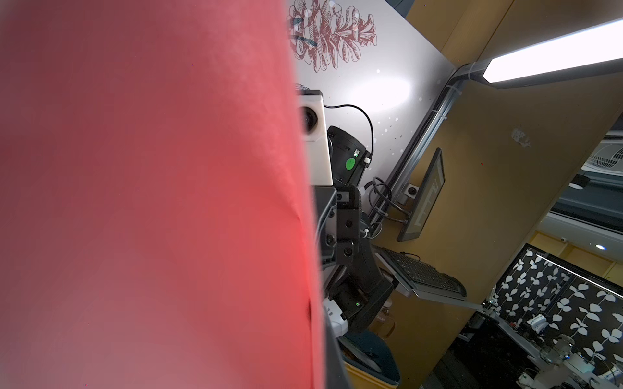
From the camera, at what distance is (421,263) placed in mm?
744

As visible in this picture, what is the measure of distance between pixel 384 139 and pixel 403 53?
0.221m

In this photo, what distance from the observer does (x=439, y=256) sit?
0.856 metres

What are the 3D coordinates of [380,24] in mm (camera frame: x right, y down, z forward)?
(186, -411, 578)

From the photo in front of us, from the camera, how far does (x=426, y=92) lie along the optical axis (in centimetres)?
64.3

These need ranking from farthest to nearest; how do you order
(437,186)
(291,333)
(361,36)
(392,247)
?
(392,247)
(437,186)
(361,36)
(291,333)

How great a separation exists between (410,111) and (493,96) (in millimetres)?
343

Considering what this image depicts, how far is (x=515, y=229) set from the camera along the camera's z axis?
2.912 ft

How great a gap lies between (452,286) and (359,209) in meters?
0.717

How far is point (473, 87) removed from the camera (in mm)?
719

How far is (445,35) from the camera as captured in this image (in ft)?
2.429

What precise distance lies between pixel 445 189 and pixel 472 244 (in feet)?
0.892

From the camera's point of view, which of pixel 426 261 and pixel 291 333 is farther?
pixel 426 261

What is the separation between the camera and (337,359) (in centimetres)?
6.6

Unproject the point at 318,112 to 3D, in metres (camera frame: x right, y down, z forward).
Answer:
(0.006, -0.058, 0.175)

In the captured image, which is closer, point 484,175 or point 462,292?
point 462,292

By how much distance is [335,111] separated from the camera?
62.1cm
